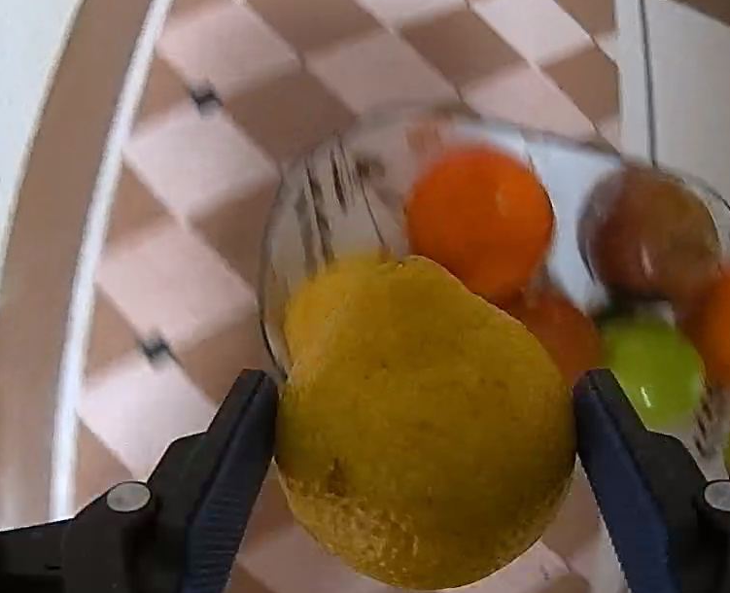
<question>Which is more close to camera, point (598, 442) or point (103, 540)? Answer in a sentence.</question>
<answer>Between point (598, 442) and point (103, 540), the one closer to the camera is point (103, 540).</answer>
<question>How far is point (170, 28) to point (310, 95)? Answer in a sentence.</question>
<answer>Point (310, 95) lies at a distance from point (170, 28) of about 82 mm.</answer>
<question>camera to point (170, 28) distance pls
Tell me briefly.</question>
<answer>The camera is separated from point (170, 28) by 269 mm.</answer>
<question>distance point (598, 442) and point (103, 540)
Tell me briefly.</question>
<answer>The Euclidean distance from point (598, 442) to point (103, 540) measures 79 mm.</answer>
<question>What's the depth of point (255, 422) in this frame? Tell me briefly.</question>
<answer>Point (255, 422) lies at roughly 102 mm from the camera.</answer>
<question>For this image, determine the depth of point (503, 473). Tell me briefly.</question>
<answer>The range from the camera to point (503, 473) is 96 mm.</answer>
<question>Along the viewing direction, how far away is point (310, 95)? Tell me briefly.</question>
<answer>The image puts point (310, 95) at a depth of 280 mm.</answer>
